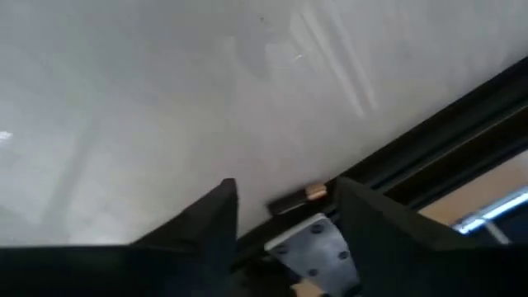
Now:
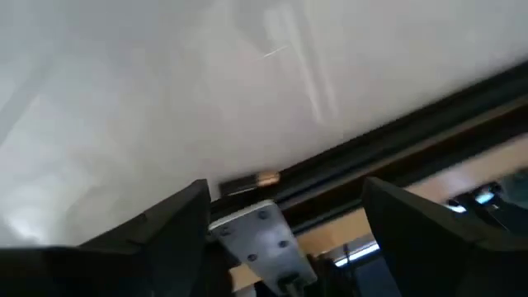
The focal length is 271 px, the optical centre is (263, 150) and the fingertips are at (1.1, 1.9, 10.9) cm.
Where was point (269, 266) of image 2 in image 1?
[332, 280]
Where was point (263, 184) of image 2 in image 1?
[313, 197]
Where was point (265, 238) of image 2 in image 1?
[323, 252]
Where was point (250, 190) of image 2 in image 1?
[300, 205]
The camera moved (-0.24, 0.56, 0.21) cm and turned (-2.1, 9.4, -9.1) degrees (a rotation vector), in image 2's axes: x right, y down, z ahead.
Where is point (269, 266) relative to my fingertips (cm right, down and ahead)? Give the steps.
In image 1: (332, 280)
Lens distortion: small
With the camera's turn undone = (332, 280) rotated by (2.1, -9.4, 9.1) degrees = (266, 271)
Disparity in y = 271 − 266 = 5 px, too small to triangulate
Depth by eye ≈ 26.7 cm
Right of the camera ≈ 0.6 cm
Down from the camera ≈ 11.6 cm
From the fingertips = (right, down, depth) − fingertips = (0.6, 11.6, 26.7) − (1.1, 1.9, 10.9) = (-0.5, 9.7, 15.8) cm
Between the fingers? no
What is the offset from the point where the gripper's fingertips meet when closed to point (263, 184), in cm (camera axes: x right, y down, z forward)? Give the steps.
In image 1: (313, 197)
Lens distortion: small
With the camera's turn undone = (313, 197) rotated by (2.1, -9.4, 9.1) degrees = (261, 190)
Disparity in y = 190 − 184 = 6 px, too small to triangulate
Depth by eye ≈ 20.3 cm
Right of the camera = (x − centre x) × depth / focal length = (263 − 263) × 20.3 / 271 = 0.0 cm
Down from the camera = (y − centre y) × depth / focal length = (184 − 150) × 20.3 / 271 = 2.5 cm
From the fingertips = (right, down, depth) − fingertips = (0.0, 2.5, 20.3) − (1.1, 1.9, 10.9) = (-1.1, 0.6, 9.4) cm
Between the fingers? no
